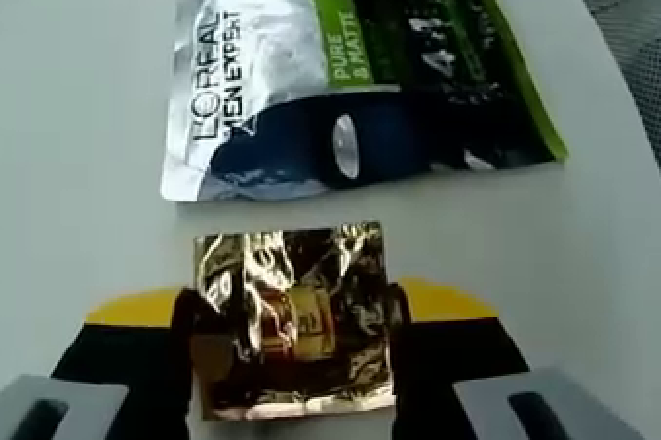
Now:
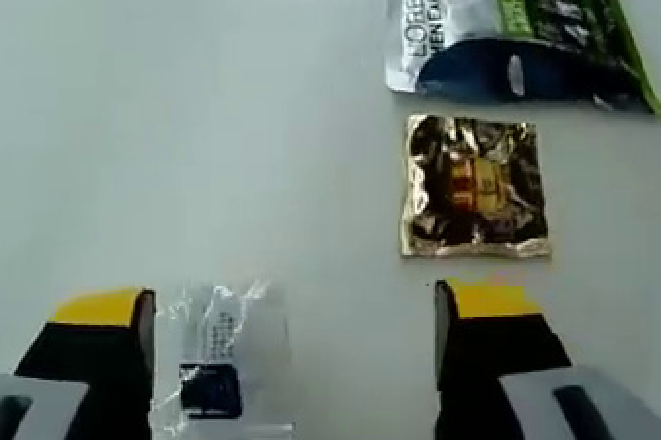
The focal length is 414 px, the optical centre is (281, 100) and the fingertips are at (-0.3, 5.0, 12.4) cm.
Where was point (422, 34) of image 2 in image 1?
[214, 103]
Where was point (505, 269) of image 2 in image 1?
[345, 423]
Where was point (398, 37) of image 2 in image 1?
[183, 114]
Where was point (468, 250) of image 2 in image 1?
[290, 409]
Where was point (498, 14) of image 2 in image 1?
[322, 56]
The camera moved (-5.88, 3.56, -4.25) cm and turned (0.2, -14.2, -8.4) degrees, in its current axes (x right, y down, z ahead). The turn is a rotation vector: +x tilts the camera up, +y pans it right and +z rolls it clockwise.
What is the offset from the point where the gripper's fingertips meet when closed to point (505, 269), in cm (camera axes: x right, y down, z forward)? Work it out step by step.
Match in image 1: (345, 423)
Lens distortion: too large to triangulate
Estimated depth ~ 13.4 cm
Right of the camera ~ 8.7 cm
Down from the camera ~ 6.6 cm
Offset = (right, down, depth) - fingertips = (8.7, 6.6, 13.4) - (-0.3, 5.0, 12.4) = (9.0, 1.6, 1.0) cm
Between the fingers? no
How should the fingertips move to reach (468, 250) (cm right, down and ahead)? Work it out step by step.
Match in image 1: (290, 409)
Lens distortion: too large to triangulate
Estimated depth ~ 14.1 cm
Right of the camera ~ 7.3 cm
Down from the camera ~ 5.8 cm
Offset = (right, down, depth) - fingertips = (7.3, 5.8, 14.1) - (-0.3, 5.0, 12.4) = (7.6, 0.8, 1.7) cm
Between the fingers? no
